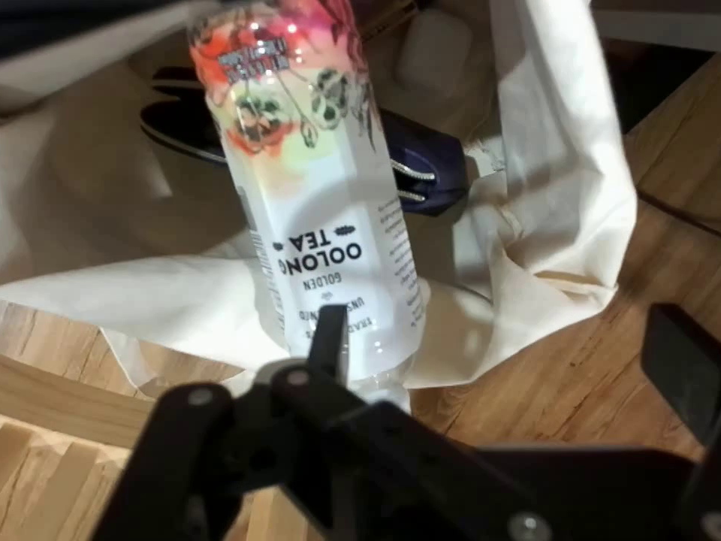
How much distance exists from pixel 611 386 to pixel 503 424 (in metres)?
0.270

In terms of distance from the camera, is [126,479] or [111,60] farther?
[111,60]

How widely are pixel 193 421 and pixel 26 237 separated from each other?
0.158m

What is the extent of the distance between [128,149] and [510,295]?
22.2cm

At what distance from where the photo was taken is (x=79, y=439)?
1.371 feet

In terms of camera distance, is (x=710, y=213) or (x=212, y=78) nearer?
(x=212, y=78)

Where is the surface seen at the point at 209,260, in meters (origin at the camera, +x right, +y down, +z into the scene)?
(-0.069, -0.005, 0.261)

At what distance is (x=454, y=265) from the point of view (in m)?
0.361

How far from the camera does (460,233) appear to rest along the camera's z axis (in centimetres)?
37.6

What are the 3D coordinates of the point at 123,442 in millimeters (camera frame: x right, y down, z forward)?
(-178, 129, 427)

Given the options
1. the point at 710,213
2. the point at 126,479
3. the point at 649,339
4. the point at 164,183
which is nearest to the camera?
the point at 126,479

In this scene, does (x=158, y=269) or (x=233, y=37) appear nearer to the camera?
(x=233, y=37)

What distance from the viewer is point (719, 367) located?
12.1 cm

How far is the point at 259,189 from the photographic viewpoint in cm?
22.4

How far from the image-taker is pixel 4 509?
15.30 inches

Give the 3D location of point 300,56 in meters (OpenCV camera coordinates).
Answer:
(-0.022, -0.078, 0.202)

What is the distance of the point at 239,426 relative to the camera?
0.111 meters

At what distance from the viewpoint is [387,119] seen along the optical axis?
306mm

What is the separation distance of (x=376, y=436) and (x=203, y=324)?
185mm

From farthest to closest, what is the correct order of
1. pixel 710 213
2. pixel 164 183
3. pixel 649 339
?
1. pixel 710 213
2. pixel 164 183
3. pixel 649 339

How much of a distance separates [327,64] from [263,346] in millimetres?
140

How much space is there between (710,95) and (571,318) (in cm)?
93.7

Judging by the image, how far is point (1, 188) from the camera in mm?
204
